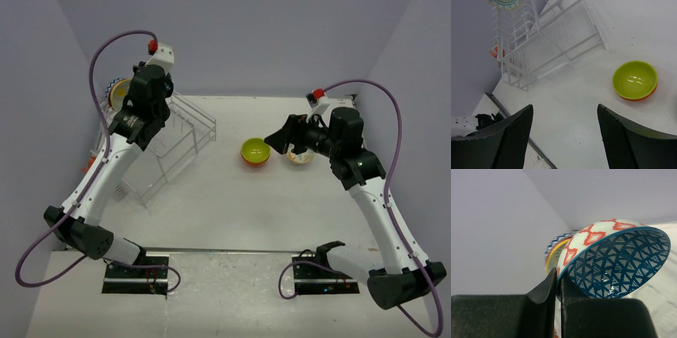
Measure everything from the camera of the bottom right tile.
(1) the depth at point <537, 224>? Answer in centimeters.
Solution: 58.5 centimeters, roughly.
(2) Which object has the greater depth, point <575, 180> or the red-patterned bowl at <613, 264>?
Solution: That's point <575, 180>.
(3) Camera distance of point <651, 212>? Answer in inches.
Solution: Roughly 20.1 inches.
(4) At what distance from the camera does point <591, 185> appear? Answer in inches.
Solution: The camera is 19.0 inches from point <591, 185>.
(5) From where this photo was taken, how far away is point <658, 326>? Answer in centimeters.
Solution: Its depth is about 39.7 centimeters.
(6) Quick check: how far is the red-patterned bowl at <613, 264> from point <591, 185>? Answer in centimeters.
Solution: About 39.2 centimeters.
